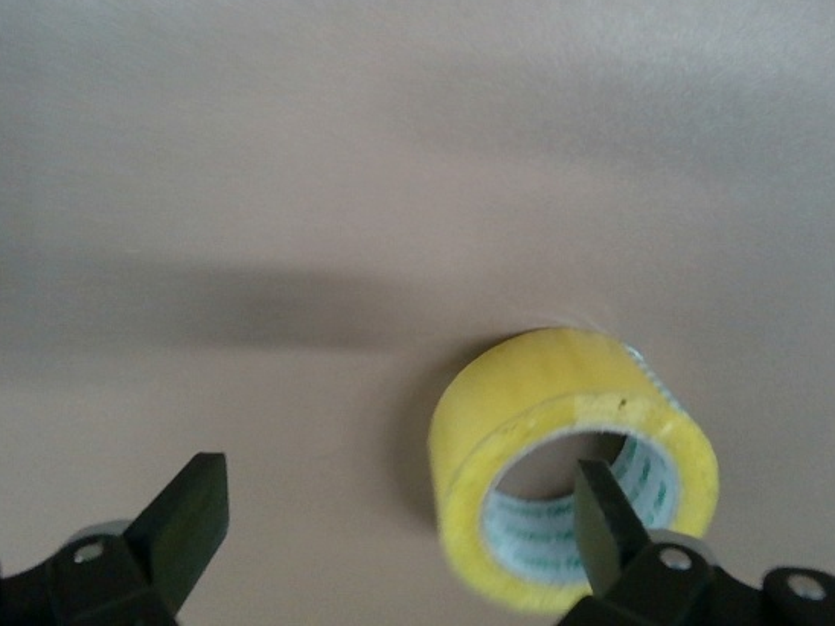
To bring the tool in line with the tape, nudge it right.
The axial distance from the jaws to the tape is 4cm.
